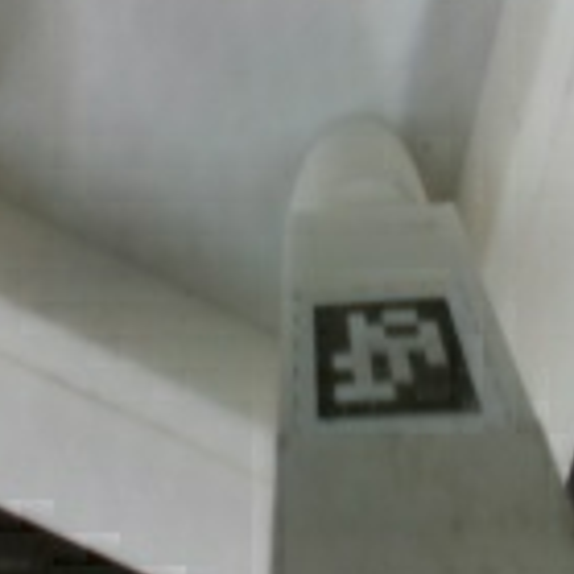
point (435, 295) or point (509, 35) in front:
Point (435, 295)
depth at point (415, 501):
0.070 metres
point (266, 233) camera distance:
0.152 metres
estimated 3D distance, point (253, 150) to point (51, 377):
0.051 metres
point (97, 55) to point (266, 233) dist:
0.044 metres
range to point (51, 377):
0.134 metres
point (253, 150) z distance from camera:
0.148 metres
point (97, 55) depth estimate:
0.144 metres
